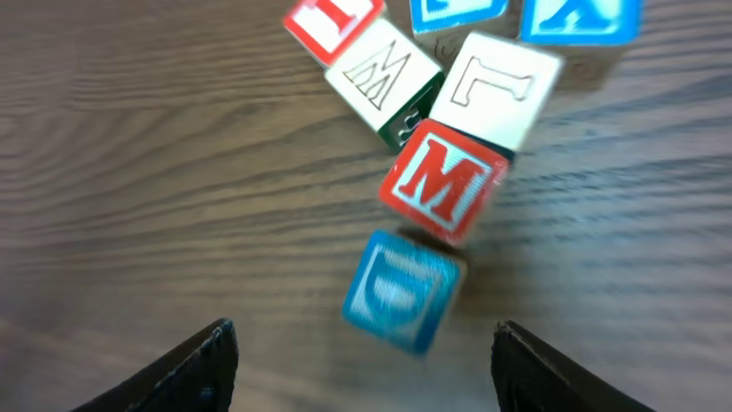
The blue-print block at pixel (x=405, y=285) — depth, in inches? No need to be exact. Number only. 4
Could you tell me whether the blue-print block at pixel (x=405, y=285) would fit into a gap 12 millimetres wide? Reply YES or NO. NO.
